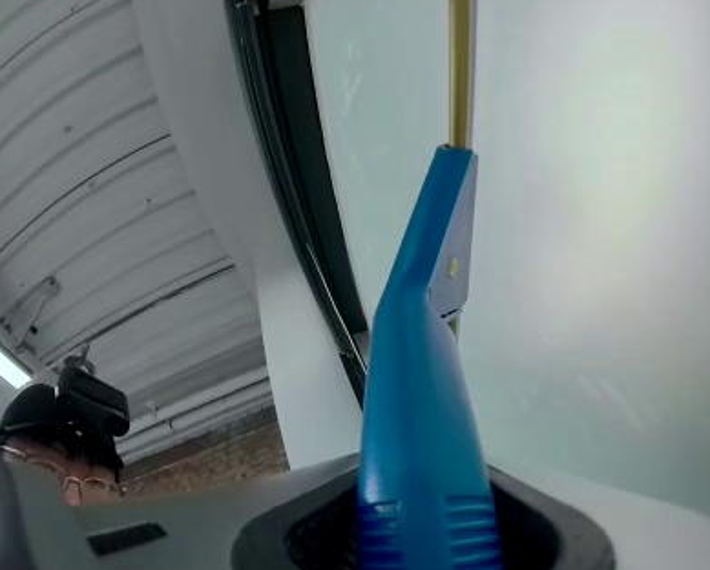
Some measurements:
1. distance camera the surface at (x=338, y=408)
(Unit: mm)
approximately 759 millimeters
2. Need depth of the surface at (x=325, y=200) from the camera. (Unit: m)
approximately 0.513 meters
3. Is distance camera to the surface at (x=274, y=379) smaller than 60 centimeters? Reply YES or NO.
NO
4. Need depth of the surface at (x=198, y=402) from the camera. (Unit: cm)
approximately 171.6 centimeters
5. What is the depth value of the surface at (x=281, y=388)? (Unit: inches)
approximately 33.4 inches
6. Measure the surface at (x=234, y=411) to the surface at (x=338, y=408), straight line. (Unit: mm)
approximately 1506 millimeters
